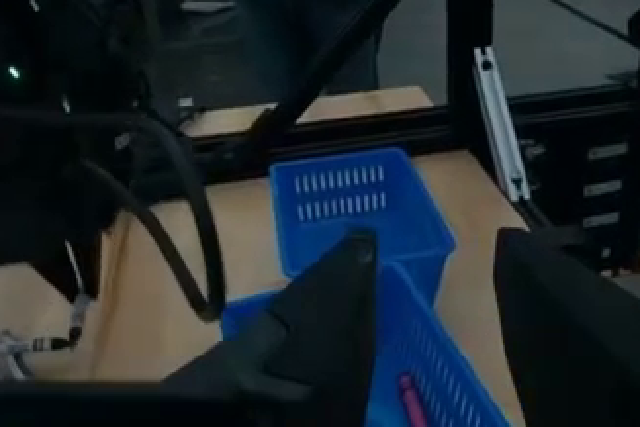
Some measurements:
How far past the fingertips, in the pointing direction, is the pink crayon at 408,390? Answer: 0.203 metres
